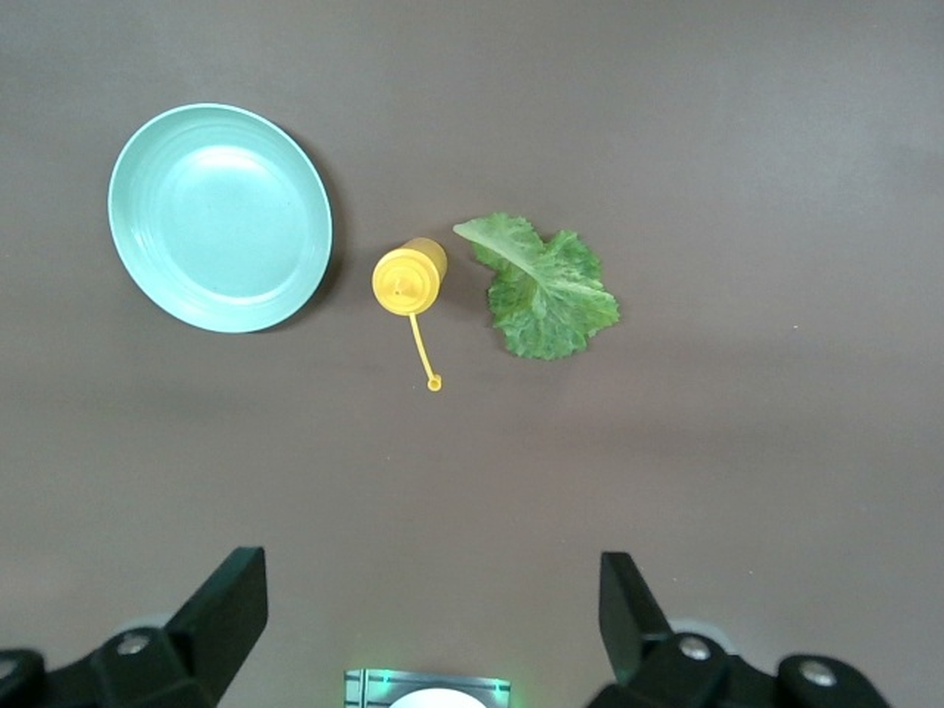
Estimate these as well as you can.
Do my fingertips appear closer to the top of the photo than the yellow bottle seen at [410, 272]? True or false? False.
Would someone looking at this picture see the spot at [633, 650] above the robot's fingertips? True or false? False.
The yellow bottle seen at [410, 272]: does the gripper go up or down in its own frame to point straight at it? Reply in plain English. Move up.
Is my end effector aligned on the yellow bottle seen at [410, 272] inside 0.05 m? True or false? False.
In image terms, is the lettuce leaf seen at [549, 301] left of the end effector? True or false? False.
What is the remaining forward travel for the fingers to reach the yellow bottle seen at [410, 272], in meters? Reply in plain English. 0.240 m more.
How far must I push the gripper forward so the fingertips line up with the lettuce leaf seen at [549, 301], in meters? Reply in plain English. Something like 0.376 m.
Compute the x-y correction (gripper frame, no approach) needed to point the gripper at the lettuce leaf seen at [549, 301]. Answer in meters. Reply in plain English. It's 0.083 m to the right and 0.068 m up in the gripper's frame.
